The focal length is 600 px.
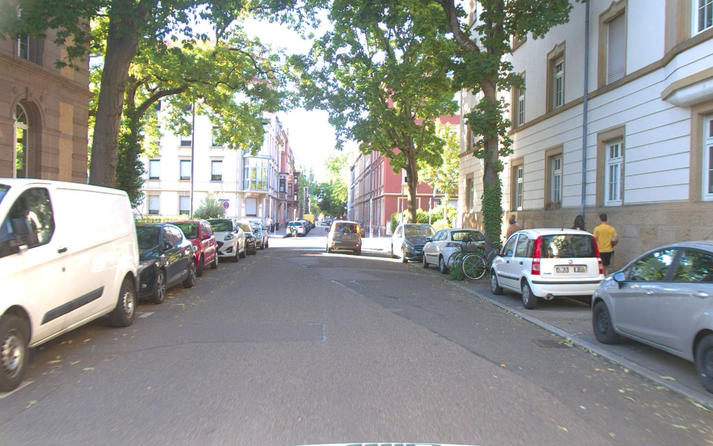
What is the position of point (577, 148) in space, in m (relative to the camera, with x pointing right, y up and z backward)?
(6.73, 2.16, -18.23)

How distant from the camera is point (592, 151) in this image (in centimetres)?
1716

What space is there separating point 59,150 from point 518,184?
1920cm

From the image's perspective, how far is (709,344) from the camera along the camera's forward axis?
6.22 m

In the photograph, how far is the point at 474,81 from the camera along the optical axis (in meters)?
17.9

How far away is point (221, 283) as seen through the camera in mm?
14525

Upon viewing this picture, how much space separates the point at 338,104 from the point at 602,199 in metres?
15.6

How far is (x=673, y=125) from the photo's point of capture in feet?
43.4

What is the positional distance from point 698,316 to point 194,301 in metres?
8.56

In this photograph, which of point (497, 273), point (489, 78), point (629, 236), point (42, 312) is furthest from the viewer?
point (489, 78)

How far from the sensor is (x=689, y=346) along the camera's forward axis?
6520 mm

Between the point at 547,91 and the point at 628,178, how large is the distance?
6496 mm

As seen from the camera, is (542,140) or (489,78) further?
(542,140)

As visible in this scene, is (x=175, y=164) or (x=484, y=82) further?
(x=175, y=164)

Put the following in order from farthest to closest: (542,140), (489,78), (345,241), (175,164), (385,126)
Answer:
(175,164), (385,126), (345,241), (542,140), (489,78)

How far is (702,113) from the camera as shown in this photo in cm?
1237

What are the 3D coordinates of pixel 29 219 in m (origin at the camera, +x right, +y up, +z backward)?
(-3.35, 0.04, -6.20)

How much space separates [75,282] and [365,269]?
1219 centimetres

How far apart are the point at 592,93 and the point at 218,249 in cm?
1189

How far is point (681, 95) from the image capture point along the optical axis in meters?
12.5

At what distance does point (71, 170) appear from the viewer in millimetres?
26311

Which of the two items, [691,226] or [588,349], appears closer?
[588,349]

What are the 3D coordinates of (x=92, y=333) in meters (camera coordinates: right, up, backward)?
(-3.64, -1.46, -8.35)
